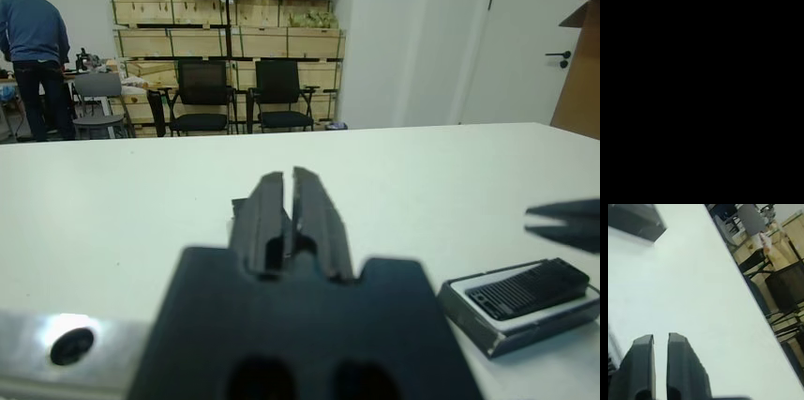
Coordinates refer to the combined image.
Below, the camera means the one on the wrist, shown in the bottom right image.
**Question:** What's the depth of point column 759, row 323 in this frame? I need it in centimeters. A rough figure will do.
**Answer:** 55 cm

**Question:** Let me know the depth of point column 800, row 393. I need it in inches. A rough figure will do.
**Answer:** 21 in

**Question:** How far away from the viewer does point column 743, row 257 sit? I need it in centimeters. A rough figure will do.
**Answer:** 283 cm

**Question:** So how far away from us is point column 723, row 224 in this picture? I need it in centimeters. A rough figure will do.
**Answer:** 283 cm

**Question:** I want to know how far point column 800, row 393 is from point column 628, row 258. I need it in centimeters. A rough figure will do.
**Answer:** 48 cm

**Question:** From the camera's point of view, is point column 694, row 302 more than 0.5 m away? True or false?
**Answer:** false

